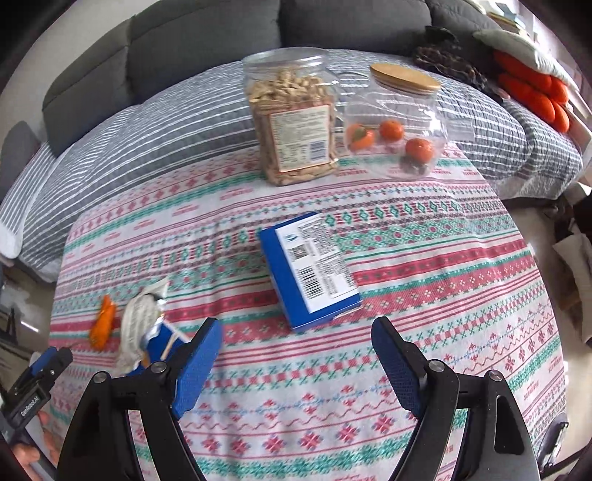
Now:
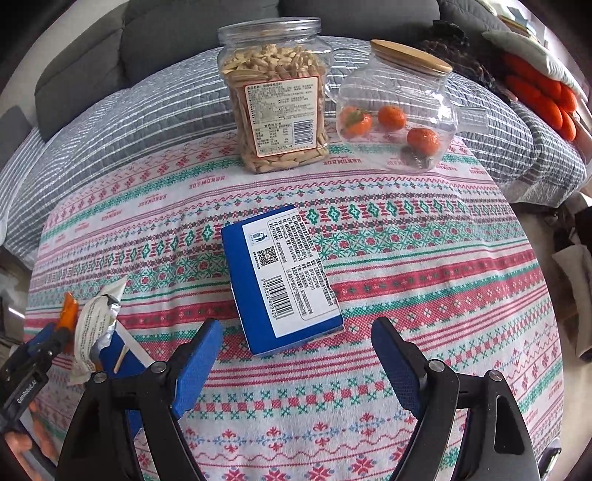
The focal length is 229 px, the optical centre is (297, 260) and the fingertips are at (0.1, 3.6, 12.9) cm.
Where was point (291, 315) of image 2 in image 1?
[321, 295]
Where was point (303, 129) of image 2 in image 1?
[318, 148]
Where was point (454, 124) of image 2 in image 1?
[444, 135]
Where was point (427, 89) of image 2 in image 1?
[420, 108]
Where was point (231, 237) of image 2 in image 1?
[268, 238]
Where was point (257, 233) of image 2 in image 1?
[289, 235]
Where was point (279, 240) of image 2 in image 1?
[307, 239]
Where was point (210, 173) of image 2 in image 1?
[238, 186]
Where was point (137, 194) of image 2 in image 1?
[168, 205]
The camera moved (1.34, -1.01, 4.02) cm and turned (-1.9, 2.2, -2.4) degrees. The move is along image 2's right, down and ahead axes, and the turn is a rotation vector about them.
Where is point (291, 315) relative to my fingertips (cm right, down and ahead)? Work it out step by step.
Match in image 1: (321, 295)
Lens distortion: small
Without the rotation = (321, 295) rotated by (1.9, -2.2, 2.4) degrees = (311, 288)
Shift in y = 288 - 315 = -27 px
Pixels from centre = 288 - 260 = 28 px
Depth = (focal length * move down - pixels from centre * move ahead) / shift = (229 * (-1.01) - 28 * 4.02) / (-27) = (-231.29 - 112.56) / (-27) = -343.85 / (-27) = 12.7 cm
Right of the camera = (x - centre x) * depth / focal length = (291 - 297) * 12.7 / 229 = -0.3 cm
Down from the camera = (y - centre y) * depth / focal length = (315 - 260) * 12.7 / 229 = 3.1 cm
From the fingertips = (right, down, depth) - fingertips = (-0.3, 3.1, 12.7) - (0.1, 3.6, 12.9) = (-0.4, -0.5, -0.2) cm
Between the fingers? yes
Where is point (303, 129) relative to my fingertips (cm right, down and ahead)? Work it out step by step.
Match in image 1: (318, 148)
Lens distortion: too large to triangulate
Depth by eye ≈ 17.9 cm
Right of the camera ≈ 0.5 cm
Down from the camera ≈ -11.6 cm
From the fingertips = (right, down, depth) - fingertips = (0.5, -11.6, 17.9) - (0.1, 3.6, 12.9) = (0.4, -15.2, 5.0) cm
Between the fingers? no
